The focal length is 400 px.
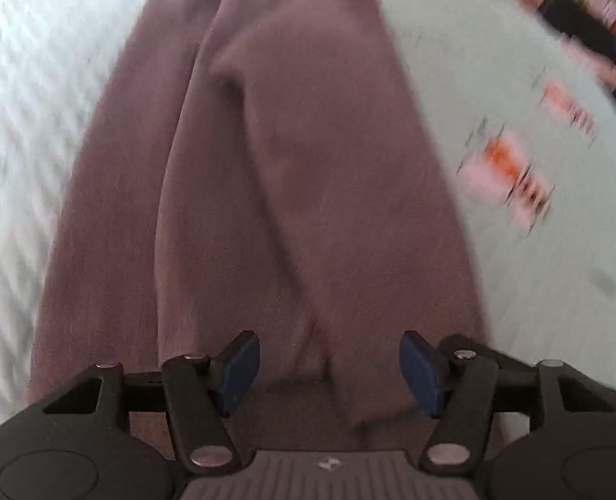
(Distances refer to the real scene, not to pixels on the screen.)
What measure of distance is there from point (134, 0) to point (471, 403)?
0.381 meters

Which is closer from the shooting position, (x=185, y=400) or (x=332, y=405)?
(x=185, y=400)

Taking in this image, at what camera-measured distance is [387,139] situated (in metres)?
0.220

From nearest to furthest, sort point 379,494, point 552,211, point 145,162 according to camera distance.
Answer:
point 379,494
point 145,162
point 552,211

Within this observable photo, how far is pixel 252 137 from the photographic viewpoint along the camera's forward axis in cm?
20.4

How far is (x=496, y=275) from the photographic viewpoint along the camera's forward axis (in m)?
0.248

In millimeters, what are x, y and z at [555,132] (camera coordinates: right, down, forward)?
(300, -142, 410)

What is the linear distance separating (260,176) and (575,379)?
0.543 ft

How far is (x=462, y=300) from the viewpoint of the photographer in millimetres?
181

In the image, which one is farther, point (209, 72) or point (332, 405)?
point (209, 72)

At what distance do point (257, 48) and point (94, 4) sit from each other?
18.8 cm

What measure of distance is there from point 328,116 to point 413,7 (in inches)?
15.17

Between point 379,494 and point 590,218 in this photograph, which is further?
point 590,218

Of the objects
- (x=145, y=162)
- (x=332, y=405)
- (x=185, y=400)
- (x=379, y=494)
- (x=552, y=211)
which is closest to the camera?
(x=379, y=494)

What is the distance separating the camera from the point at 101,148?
0.625 feet

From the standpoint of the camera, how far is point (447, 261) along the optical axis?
187 millimetres

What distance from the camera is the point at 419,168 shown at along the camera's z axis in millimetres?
219

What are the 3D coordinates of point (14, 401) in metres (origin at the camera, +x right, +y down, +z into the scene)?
(-0.123, 0.063, 0.126)

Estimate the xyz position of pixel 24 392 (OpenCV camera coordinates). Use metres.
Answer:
(-0.119, 0.060, 0.130)

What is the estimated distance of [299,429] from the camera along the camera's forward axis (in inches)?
6.16

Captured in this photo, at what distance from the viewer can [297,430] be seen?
156 mm

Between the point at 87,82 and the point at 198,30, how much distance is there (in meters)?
0.090

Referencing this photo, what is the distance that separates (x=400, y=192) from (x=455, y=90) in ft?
0.763
